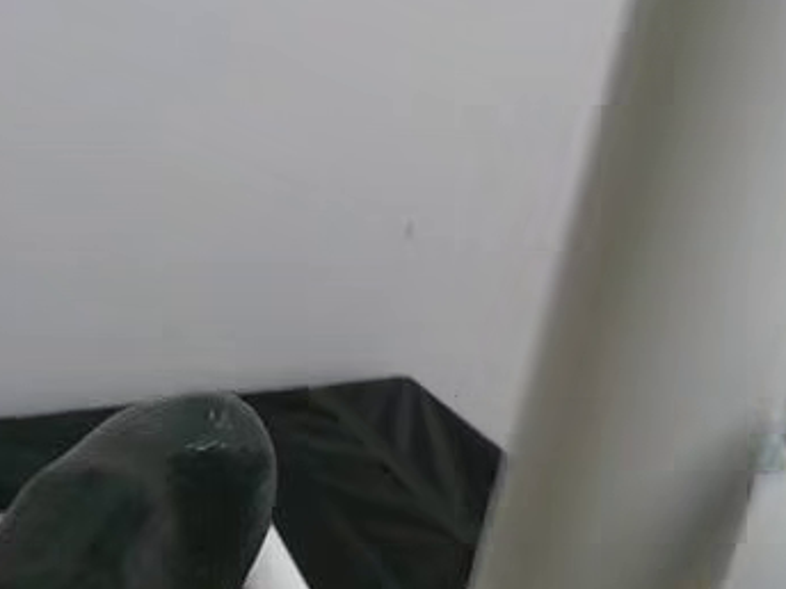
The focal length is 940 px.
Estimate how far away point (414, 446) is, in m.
0.783
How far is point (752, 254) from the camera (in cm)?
8.4
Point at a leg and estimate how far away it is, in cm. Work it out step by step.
Position in the image: (638, 382)
Edges: (547, 321), (784, 391)
Size in the image = √((784 - 547)² + (391 - 321)²) = 247 px
Real size ≈ 2.4 cm
Depth = focal length × real size / size in the image = 940 × 2.4 / 247 = 9.1 cm
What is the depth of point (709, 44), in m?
0.082
